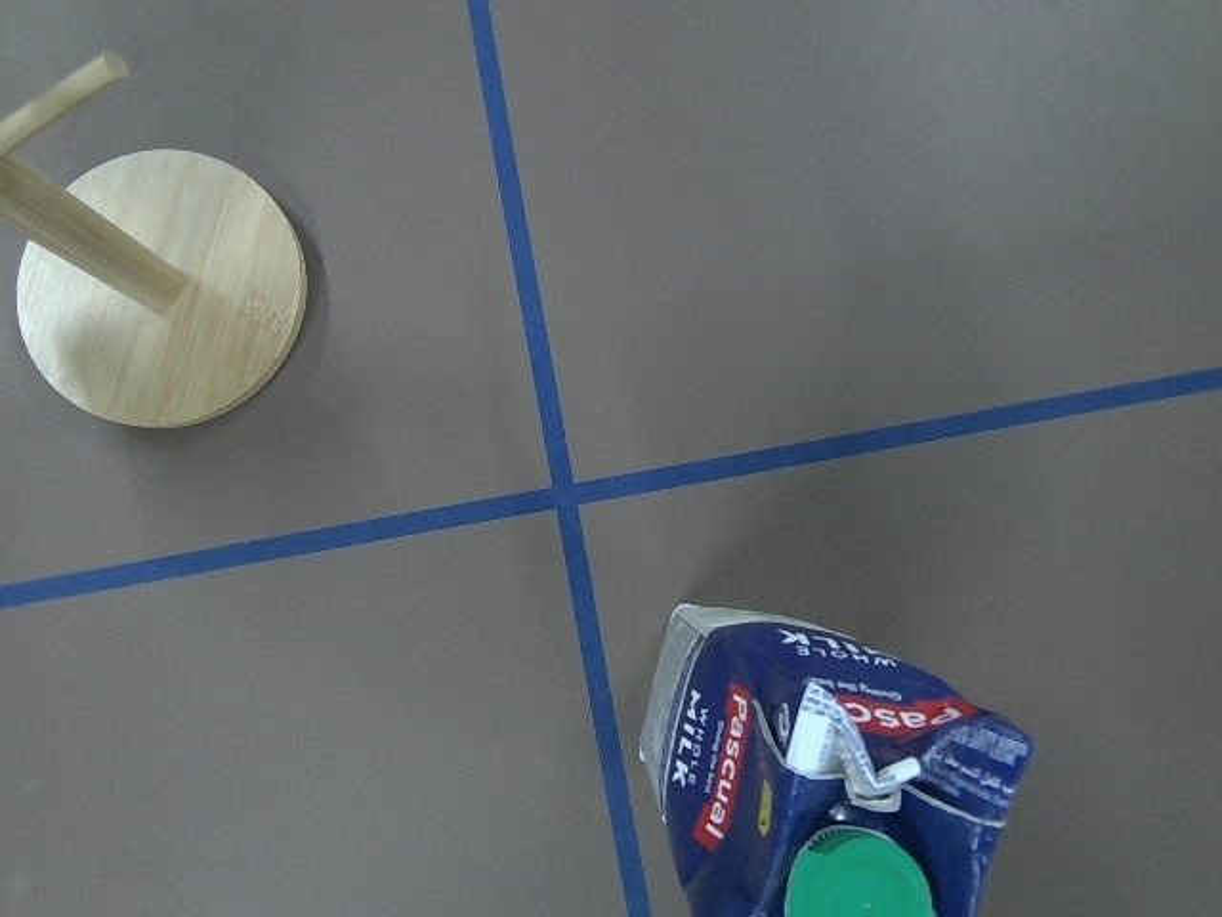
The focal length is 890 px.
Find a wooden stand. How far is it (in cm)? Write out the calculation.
Location: (163, 268)
Endpoints: (21, 328), (247, 178)
Size in pixels = √((247 − 21)² + (328 − 178)²) = 271 px
Real size ≈ 12.1 cm
Depth = focal length × real size ÷ size in pixels = 890 × 12.1 ÷ 271 = 39.7 cm
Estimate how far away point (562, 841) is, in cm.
38.8
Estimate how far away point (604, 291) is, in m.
0.416
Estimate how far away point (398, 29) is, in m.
0.427
